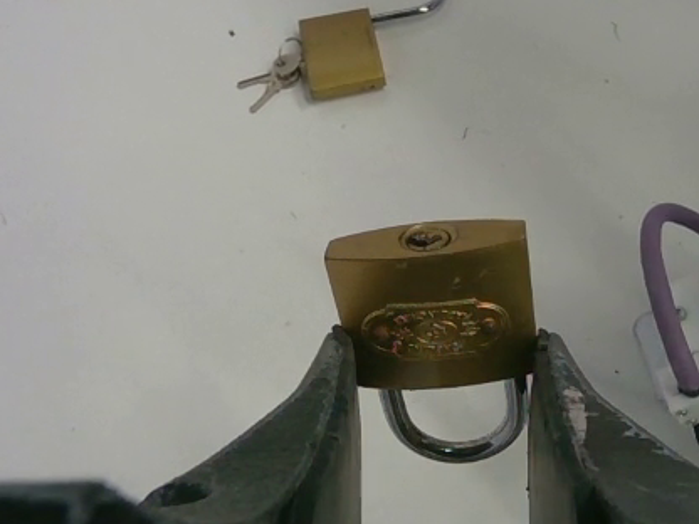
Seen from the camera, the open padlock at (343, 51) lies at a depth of 0.493 m.
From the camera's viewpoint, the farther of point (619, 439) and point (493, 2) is point (493, 2).
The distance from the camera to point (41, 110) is 0.530 m.
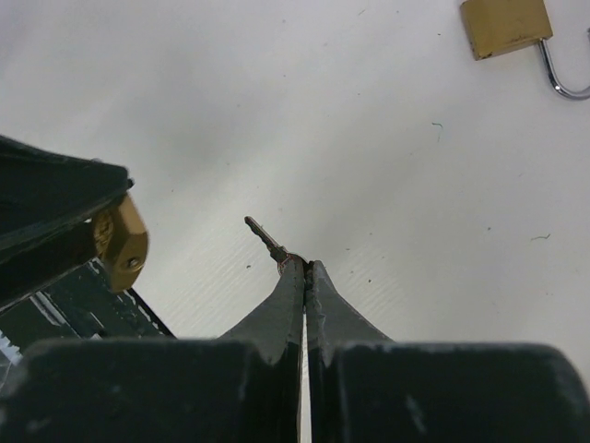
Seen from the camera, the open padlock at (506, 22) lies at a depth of 0.332 m.
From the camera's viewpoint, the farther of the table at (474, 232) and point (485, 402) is the table at (474, 232).
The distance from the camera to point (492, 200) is 0.349 m.
